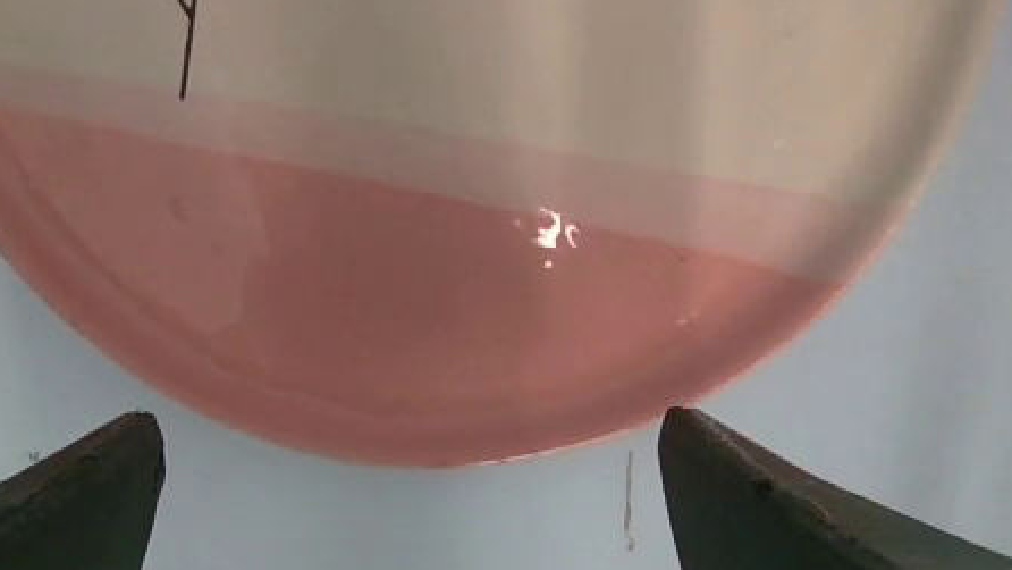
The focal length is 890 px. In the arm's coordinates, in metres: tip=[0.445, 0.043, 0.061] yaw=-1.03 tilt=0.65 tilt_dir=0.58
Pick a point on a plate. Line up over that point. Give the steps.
Plate: at (439, 121)
Spot straight below the gripper: (415, 364)
Error right in the image ~ 0.005 m
Error up in the image ~ 0.051 m
Image right, in the arm's axes = (cos(yaw), sin(yaw)) = (cos(-1.03), sin(-1.03)) = (0.515, -0.857)
Image up, in the arm's axes = (-sin(yaw), cos(yaw)) = (0.857, 0.515)
Move = error right * image right + error up * image up = 0.005 * (0.515, -0.857) + 0.051 * (0.857, 0.515) = (0.046, 0.022) m
Target = tip + move = (0.445, 0.043) + (0.046, 0.022) = (0.491, 0.065) m
Distance to move = sqrt(0.046**2 + 0.022**2) = 0.051 m
Lined up already (within 0.02 m)? 0.051 >= 0.02, so no
